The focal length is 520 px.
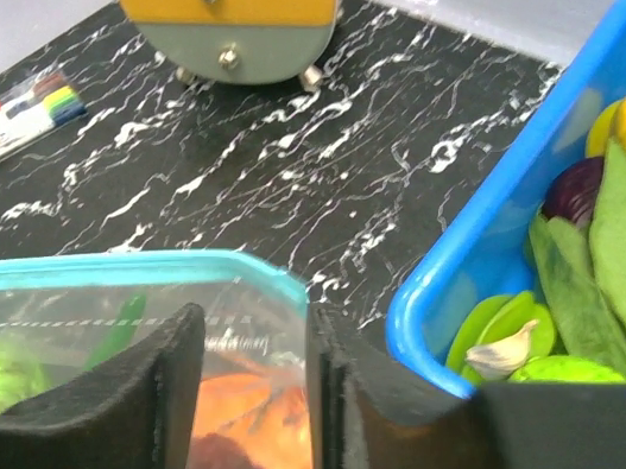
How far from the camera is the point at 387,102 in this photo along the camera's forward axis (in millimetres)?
563

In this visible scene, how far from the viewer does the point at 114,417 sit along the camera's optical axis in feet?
0.220

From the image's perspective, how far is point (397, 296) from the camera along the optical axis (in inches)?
11.28

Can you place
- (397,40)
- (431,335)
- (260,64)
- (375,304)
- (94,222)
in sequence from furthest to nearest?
(397,40)
(260,64)
(94,222)
(375,304)
(431,335)

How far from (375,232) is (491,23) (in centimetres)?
32.0

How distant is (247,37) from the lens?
1.711 feet

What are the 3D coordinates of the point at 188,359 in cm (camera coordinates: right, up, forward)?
(-3.0, -3.0, 12.2)

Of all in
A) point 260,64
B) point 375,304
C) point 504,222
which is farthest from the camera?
point 260,64

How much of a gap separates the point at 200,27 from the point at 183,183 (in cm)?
15.9

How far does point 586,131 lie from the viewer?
16.29 inches

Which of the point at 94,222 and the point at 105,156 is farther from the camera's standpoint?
the point at 105,156

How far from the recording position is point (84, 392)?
3.06 inches

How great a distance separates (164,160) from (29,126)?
192mm

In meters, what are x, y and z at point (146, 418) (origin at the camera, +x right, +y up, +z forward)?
(-0.028, -0.030, 0.083)

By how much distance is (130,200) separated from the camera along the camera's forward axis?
51.9cm

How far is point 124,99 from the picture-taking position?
0.617 meters

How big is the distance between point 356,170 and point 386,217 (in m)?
0.065

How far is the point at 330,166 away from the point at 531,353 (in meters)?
0.264

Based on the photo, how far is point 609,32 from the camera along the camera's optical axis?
1.316ft

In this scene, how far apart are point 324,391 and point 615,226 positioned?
329mm

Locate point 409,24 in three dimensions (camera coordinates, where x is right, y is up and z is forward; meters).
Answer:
(0.116, 0.256, 0.643)

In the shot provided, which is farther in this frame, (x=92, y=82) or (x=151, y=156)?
(x=92, y=82)

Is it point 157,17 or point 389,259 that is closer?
point 389,259
